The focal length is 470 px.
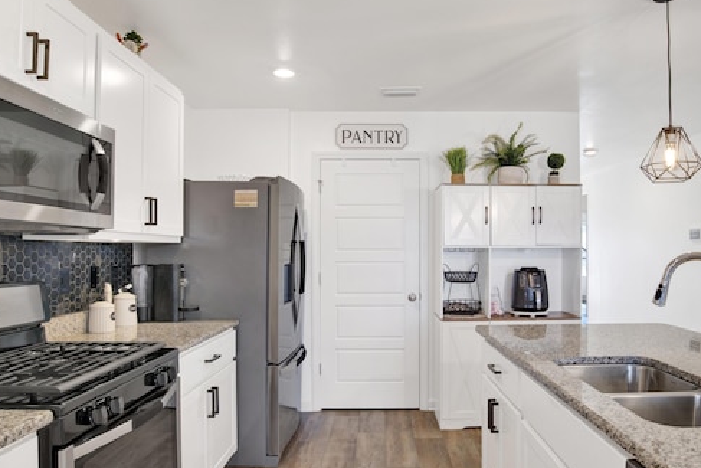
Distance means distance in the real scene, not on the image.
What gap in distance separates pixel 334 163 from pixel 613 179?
445 cm

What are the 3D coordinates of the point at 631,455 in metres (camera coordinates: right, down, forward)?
(0.63, 0.49, 0.99)

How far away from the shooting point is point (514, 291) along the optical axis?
367cm

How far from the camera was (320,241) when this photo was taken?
395cm

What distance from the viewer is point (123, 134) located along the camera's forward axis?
7.20ft

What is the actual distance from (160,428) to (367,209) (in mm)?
2461

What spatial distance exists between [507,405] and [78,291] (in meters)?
2.13

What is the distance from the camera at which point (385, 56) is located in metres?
2.83

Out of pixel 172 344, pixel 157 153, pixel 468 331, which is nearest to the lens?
pixel 172 344

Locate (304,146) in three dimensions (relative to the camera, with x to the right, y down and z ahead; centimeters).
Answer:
(-37, -73, 398)

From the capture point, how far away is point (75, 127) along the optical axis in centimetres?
175

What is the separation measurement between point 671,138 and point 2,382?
9.06ft

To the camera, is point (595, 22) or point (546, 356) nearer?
point (546, 356)

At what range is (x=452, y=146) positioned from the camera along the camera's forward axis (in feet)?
12.8

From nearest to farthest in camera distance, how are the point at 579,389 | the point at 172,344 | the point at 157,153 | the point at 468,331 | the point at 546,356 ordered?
the point at 579,389, the point at 546,356, the point at 172,344, the point at 157,153, the point at 468,331

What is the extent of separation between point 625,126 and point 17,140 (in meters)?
4.50

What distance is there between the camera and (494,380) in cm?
210

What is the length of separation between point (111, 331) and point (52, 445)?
121cm

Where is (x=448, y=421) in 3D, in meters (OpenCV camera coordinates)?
(0.73, 1.39, 3.43)

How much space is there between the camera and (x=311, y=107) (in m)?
3.86

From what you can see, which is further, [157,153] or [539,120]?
[539,120]

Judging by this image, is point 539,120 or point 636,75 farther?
point 539,120

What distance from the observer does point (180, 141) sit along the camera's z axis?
9.26ft
